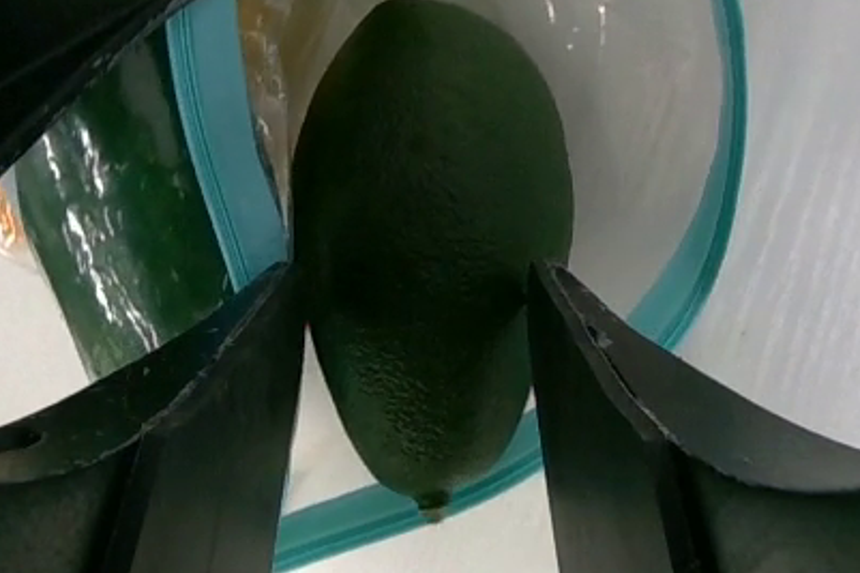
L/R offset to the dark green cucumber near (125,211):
51 mm to the left
